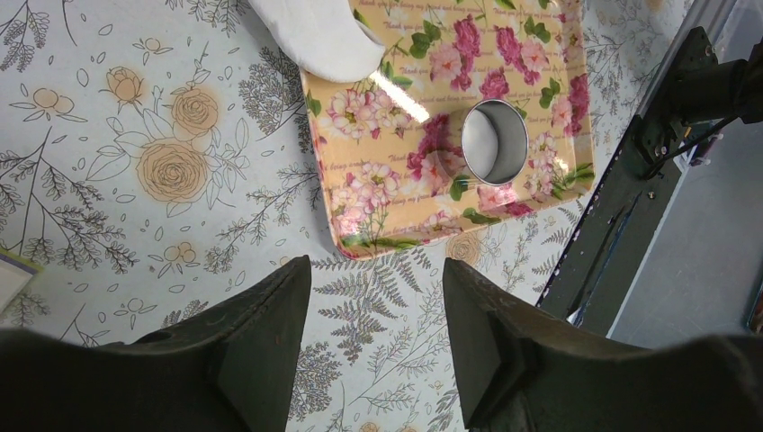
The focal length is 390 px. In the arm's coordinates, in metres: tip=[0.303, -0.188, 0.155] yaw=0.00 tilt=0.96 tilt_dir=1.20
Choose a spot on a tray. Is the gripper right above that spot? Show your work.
Tray: at (475, 49)
Spot straight below the gripper: (289, 245)
Offset right in the image ≈ 0.159 m
Offset up in the image ≈ 0.166 m
Image right, in the arm's axes = (cos(yaw), sin(yaw)) = (cos(0.00), sin(0.00)) = (1.000, 0.000)
Image up, in the arm's axes = (-sin(yaw), cos(yaw)) = (0.000, 1.000)
Move = offset right · image right + offset up · image up = 0.159 · (1.000, 0.000) + 0.166 · (0.000, 1.000) = (0.159, 0.166) m
New position = tip + move = (0.303, -0.188) + (0.159, 0.166) = (0.462, -0.022) m
Length of the move = √(0.159² + 0.166²) = 0.230 m
Lined up (within 0.02 m)? 0.230 ≥ 0.02, so no
